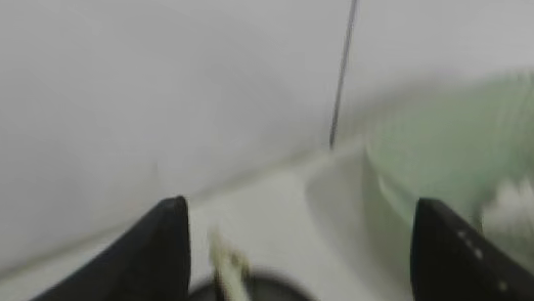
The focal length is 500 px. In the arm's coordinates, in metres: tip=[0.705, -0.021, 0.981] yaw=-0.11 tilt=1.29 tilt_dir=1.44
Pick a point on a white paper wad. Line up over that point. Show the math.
White paper wad: pixel (529, 209)
Going straight down, the gripper lands: below the picture
Gap right in the picture ≈ 0.192 m
Gap up in the picture ≈ 0.182 m
Picture right, in the arm's axes = (cos(yaw), sin(yaw)) = (cos(-0.11), sin(-0.11)) = (0.994, -0.110)
Picture up, in the arm's axes = (-sin(yaw), cos(yaw)) = (0.110, 0.994)
Move = gap right · picture right + gap up · picture up = 0.192 · (0.994, -0.110) + 0.182 · (0.110, 0.994) = (0.211, 0.160) m
Target = tip + move = (0.705, -0.021) + (0.211, 0.160) = (0.916, 0.139) m
Distance to move = √(0.211² + 0.160²) = 0.265 m
Already lined up (within 0.02 m)? 0.265 ≥ 0.02, so no
